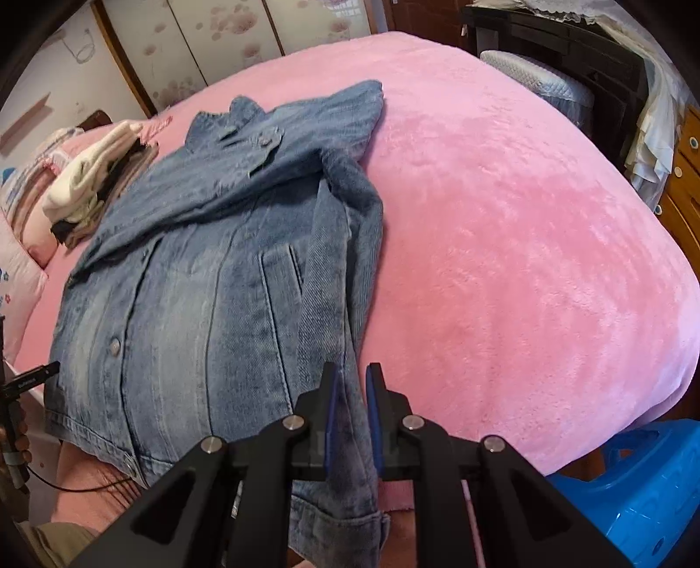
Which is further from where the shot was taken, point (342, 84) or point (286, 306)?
point (342, 84)

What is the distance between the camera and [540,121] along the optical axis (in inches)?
8.42

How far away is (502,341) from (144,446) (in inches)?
11.02

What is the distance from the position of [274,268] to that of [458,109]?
289 mm

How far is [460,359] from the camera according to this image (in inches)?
5.10

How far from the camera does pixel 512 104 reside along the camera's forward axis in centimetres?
24.2

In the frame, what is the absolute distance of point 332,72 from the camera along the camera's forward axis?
0.439 metres

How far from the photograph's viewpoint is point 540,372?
11.3cm

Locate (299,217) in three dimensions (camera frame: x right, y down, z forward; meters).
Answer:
(-0.038, -0.063, 0.193)

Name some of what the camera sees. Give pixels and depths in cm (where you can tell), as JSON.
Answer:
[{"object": "blue plastic stool", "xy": [634, 489]}, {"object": "jacket sleeve", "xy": [350, 420], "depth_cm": 11.6}]

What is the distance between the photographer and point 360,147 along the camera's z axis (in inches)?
8.37

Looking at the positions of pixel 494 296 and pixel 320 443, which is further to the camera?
pixel 494 296

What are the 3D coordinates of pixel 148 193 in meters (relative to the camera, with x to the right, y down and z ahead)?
(-0.309, -0.163, 0.296)

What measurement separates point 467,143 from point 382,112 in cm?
12.3

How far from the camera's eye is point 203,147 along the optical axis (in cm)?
33.8

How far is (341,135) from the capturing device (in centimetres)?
21.8

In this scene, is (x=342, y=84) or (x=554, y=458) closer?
(x=554, y=458)

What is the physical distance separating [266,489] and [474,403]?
10.9 centimetres
